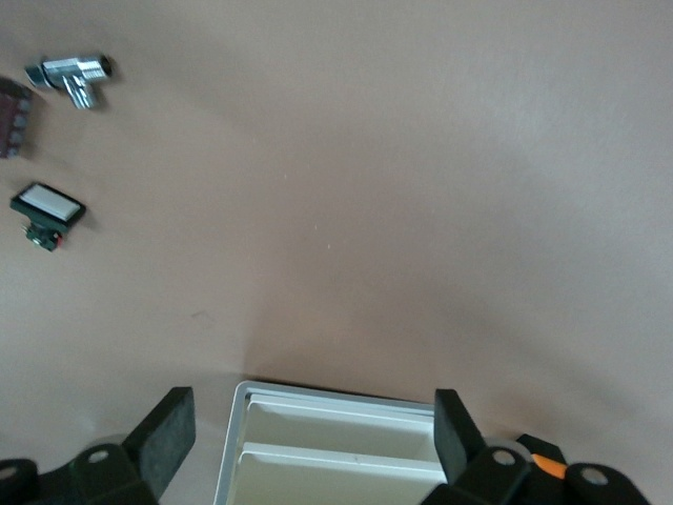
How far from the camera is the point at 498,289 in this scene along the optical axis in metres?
0.455

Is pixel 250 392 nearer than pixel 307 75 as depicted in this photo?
No

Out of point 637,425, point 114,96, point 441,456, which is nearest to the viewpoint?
point 441,456

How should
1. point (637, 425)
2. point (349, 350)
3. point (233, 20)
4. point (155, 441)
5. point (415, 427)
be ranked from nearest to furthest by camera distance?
point (155, 441) → point (233, 20) → point (349, 350) → point (415, 427) → point (637, 425)

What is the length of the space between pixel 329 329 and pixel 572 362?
314 mm

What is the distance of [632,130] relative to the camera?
1.193 feet

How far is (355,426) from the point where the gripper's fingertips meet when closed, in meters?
0.411

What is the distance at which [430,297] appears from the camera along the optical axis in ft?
1.506

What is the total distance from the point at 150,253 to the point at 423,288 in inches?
11.60

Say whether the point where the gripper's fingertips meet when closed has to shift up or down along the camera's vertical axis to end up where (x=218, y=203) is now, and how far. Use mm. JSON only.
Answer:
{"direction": "up", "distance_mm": 114}

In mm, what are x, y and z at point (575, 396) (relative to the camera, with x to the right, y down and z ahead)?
(320, 189, 549)

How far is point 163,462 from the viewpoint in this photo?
0.124m

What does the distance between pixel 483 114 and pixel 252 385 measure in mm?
401

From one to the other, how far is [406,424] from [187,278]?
1.105 ft

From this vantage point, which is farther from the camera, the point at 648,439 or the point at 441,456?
the point at 648,439

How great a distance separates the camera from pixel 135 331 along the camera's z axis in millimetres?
483

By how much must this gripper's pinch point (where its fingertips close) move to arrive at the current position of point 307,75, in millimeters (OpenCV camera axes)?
(-17, -213, 173)

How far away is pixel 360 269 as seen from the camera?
43.9 centimetres

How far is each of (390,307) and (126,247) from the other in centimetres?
29.2

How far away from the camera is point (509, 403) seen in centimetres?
55.6

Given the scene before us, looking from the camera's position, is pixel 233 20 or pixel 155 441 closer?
pixel 155 441

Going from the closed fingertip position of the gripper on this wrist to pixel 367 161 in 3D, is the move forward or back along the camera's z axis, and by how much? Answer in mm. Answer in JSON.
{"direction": "forward", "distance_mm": 212}

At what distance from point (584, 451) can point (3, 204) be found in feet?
2.665

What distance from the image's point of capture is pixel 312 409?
1.691 ft

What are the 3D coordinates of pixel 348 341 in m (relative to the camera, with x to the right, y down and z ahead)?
(0.011, 0.102, 0.493)

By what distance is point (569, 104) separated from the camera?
35.2 centimetres

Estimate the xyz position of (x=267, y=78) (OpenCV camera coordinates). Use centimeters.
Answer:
(-6.0, -14.9, 33.9)
